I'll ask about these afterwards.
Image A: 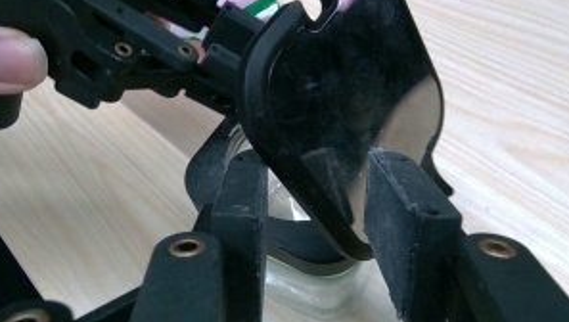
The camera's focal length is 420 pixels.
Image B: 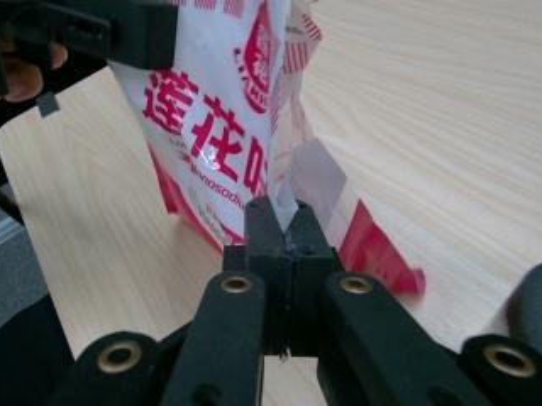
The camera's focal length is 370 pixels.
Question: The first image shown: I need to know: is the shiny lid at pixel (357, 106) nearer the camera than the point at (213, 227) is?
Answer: No

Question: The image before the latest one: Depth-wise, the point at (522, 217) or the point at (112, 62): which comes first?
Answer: The closer one is the point at (112, 62).

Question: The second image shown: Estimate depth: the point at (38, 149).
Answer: Roughly 34.8 cm from the viewpoint.

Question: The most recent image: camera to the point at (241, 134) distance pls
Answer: I'd say 12.7 cm.

